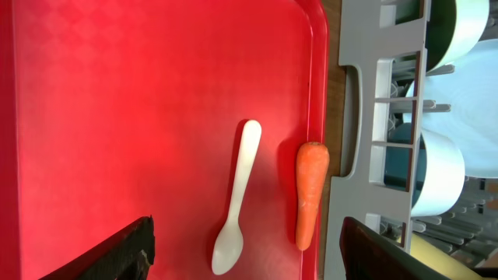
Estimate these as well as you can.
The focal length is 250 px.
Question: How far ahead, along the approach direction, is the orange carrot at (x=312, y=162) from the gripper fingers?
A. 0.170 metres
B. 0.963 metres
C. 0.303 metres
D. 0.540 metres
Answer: A

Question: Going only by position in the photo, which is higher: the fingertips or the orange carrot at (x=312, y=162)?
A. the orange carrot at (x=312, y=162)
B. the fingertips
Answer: A

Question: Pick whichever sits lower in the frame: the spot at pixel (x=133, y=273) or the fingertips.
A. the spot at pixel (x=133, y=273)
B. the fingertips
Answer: A

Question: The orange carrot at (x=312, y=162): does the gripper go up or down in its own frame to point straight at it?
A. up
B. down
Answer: B

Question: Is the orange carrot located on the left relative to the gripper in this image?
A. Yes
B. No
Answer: B

